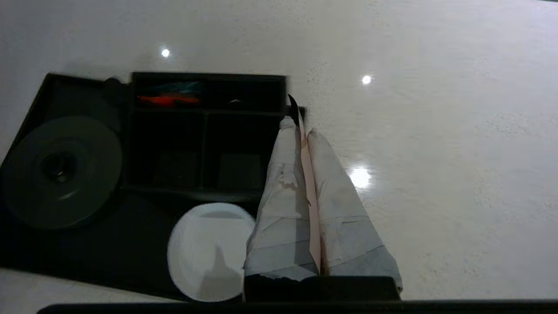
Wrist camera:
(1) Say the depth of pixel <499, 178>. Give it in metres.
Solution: Somewhere near 0.341 metres.
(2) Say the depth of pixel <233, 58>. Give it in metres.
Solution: Somewhere near 0.404 metres.
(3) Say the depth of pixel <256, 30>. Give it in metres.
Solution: Somewhere near 0.421 metres.
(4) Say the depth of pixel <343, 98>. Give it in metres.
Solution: Somewhere near 0.381 metres.
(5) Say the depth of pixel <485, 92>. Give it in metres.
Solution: Somewhere near 0.381 metres.
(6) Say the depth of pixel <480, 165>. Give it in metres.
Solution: Somewhere near 0.347 metres.
